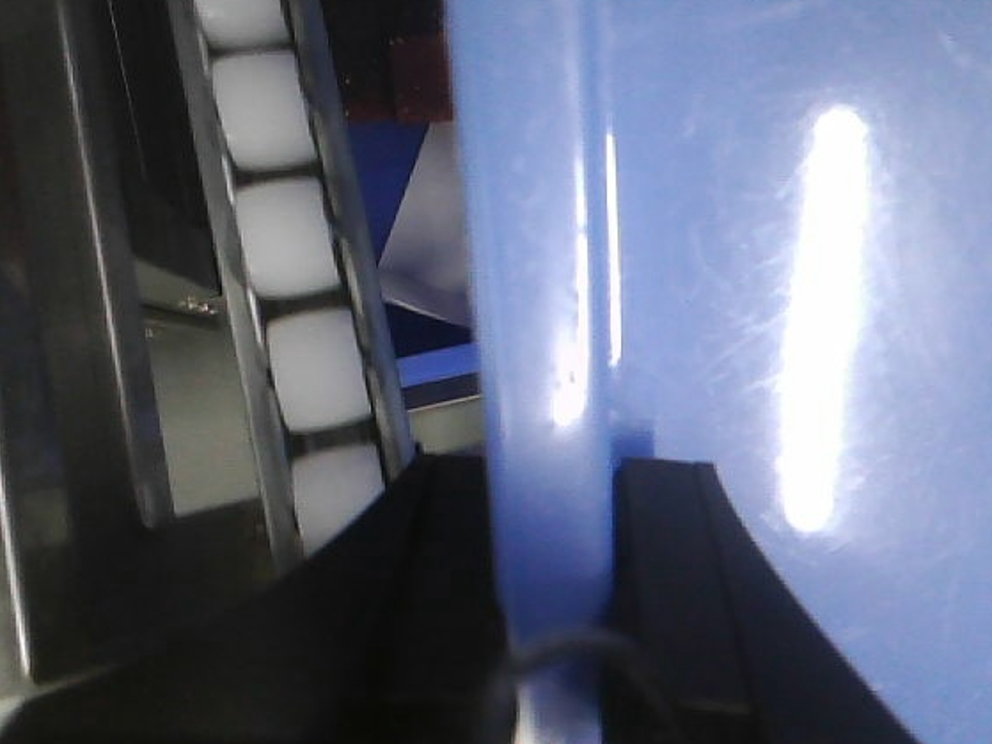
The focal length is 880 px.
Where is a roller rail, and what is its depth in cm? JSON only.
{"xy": [288, 247], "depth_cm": 22.3}
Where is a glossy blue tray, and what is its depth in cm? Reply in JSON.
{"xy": [882, 300], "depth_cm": 14.4}
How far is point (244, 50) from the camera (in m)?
0.227
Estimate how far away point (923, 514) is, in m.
0.155
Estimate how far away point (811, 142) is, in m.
0.137
